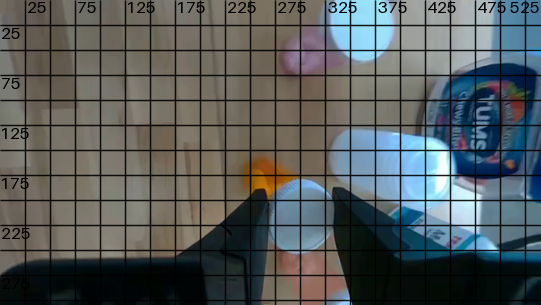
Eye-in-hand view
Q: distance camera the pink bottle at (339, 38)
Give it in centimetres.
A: 9.5
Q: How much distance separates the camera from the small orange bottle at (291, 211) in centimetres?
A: 9.6
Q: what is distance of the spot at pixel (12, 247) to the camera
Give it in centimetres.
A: 24.5
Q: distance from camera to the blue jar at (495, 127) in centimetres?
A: 13.5
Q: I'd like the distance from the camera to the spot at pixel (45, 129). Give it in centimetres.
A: 24.1
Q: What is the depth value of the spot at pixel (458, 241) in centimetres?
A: 13.9
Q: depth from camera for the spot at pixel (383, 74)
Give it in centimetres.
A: 16.6
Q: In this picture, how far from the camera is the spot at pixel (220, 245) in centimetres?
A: 6.3
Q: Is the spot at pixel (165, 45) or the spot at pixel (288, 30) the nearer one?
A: spot at pixel (288, 30)
